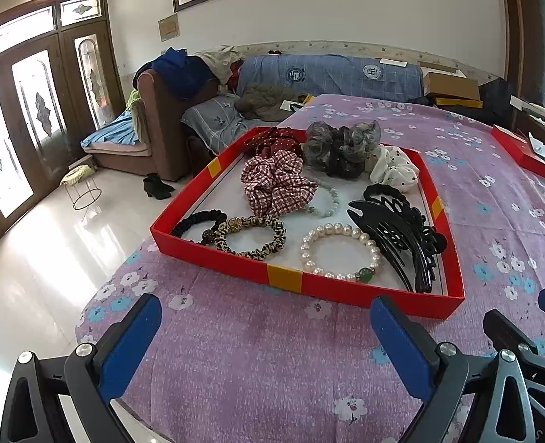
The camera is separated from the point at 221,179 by 298 millimetres.
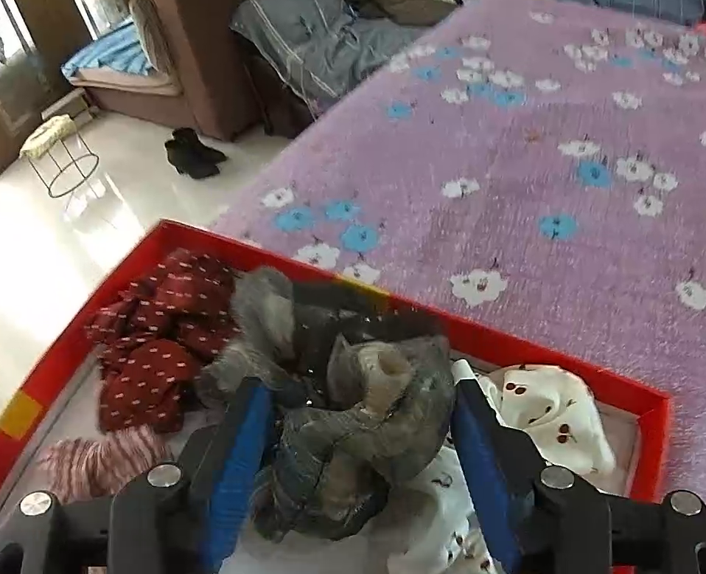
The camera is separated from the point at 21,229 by 1846 millimetres.
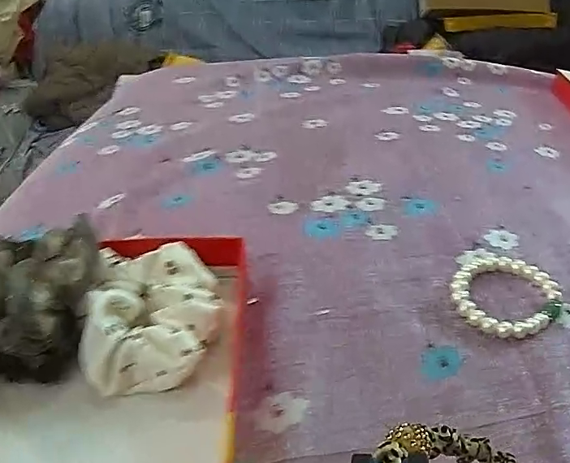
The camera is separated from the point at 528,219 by 348 millimetres.
